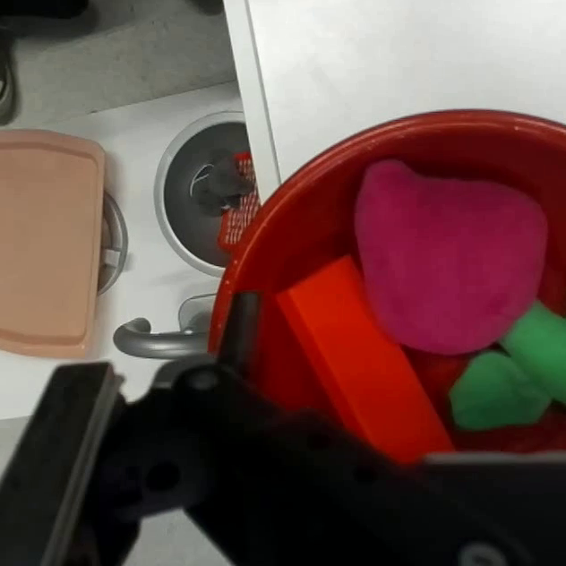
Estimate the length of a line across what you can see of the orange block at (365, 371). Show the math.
Actual span ≈ 3.0 cm
Opposite edges: (326, 394), (402, 350)
Span in pixels = √((402 − 326)² + (394 − 350)²) = 88 px
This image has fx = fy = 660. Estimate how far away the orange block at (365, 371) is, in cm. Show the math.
Distance = focal length × actual span ÷ span in pixels = 660 × 3.0 ÷ 88 = 22.5 cm
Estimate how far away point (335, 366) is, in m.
0.22
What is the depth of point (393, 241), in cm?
21.2
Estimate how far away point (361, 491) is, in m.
0.08
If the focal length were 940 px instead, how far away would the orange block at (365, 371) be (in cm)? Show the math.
Distance = focal length × actual span ÷ span in pixels = 940 × 3.0 ÷ 88 = 32.0 cm
